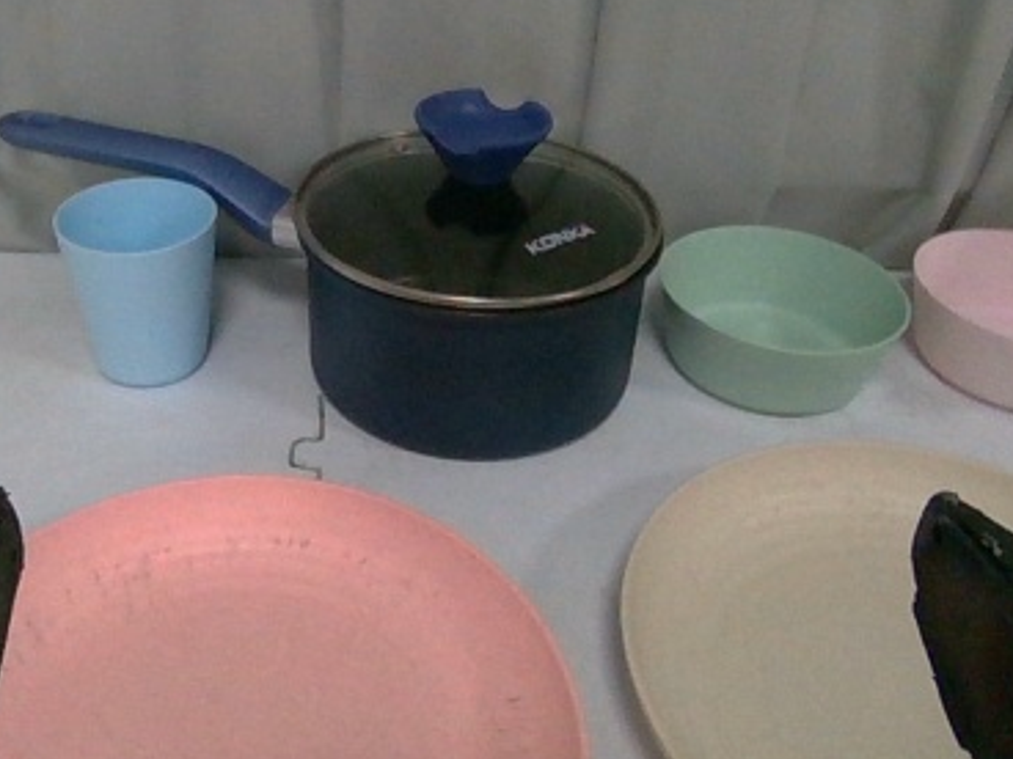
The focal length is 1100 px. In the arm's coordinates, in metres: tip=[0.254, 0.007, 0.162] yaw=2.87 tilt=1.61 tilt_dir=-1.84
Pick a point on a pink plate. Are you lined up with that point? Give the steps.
Pink plate: pixel (265, 708)
Spot straight below the gripper: below the picture
Gap right in the picture ≈ -0.029 m
Gap up in the picture ≈ 0.186 m
Picture right, in the arm's axes = (cos(yaw), sin(yaw)) = (cos(2.87), sin(2.87)) = (-0.963, 0.268)
Picture up, in the arm's axes = (-sin(yaw), cos(yaw)) = (-0.268, -0.963)
Move = gap right × picture right + gap up × picture up = -0.029 × (-0.963, 0.268) + 0.186 × (-0.268, -0.963) = (-0.022, -0.187) m
Target = tip + move = (0.254, 0.007) + (-0.022, -0.187) = (0.232, -0.180) m
Distance to move = √((-0.022)² + (-0.187)²) = 0.188 m
Lined up (within 0.02 m)? 0.188 ≥ 0.02, so no
